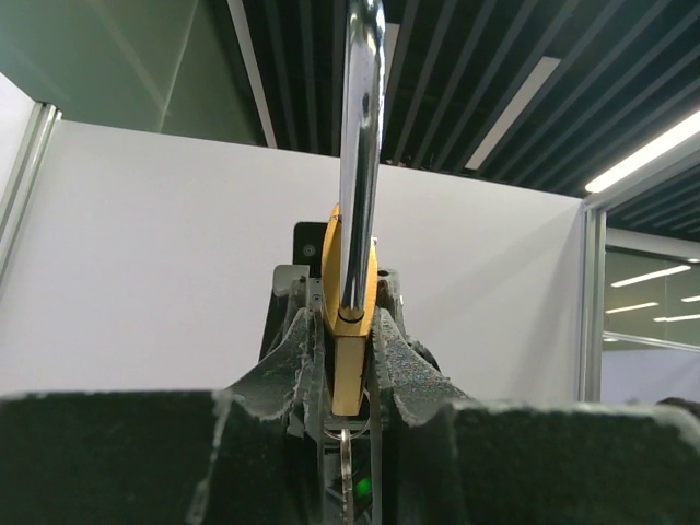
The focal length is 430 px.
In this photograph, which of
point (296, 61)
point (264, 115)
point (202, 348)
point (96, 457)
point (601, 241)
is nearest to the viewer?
point (96, 457)

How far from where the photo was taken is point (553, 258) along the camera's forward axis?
783 millimetres

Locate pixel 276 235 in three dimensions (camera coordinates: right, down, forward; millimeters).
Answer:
(-132, -55, 760)

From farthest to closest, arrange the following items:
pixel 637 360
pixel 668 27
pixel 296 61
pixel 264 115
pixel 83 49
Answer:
pixel 637 360
pixel 264 115
pixel 296 61
pixel 668 27
pixel 83 49

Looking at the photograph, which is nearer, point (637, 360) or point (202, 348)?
point (202, 348)

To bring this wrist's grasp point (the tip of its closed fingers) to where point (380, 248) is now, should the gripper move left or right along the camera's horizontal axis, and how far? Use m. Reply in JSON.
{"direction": "right", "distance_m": 0.052}

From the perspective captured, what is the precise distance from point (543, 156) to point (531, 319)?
2362mm

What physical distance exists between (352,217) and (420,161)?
309.0cm

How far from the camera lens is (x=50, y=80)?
3.534ft

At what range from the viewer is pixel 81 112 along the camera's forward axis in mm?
1193

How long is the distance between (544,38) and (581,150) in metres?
0.982

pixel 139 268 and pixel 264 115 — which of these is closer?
pixel 139 268

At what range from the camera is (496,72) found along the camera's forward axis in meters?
2.176

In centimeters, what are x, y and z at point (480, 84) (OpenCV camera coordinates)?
(69.0, -96.6, 226.1)

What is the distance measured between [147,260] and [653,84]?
7.806 feet

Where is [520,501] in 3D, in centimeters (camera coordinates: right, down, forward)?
(1.2, 1.6, 2.9)

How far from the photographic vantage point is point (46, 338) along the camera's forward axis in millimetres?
703

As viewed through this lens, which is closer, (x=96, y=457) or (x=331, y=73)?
(x=96, y=457)

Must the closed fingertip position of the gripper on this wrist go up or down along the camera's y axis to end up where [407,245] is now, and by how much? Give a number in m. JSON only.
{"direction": "up", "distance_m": 0.056}

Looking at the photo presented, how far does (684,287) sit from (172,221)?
13.376 feet

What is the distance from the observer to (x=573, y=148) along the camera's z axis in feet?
8.696

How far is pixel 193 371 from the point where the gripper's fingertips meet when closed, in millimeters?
634

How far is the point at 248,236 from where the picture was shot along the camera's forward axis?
0.756 meters

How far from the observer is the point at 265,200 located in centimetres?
77.1

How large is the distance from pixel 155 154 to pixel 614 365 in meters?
3.054

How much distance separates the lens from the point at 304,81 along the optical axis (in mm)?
2377

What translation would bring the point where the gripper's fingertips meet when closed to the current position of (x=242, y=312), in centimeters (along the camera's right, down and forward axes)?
(-18.4, 5.9, 58.0)
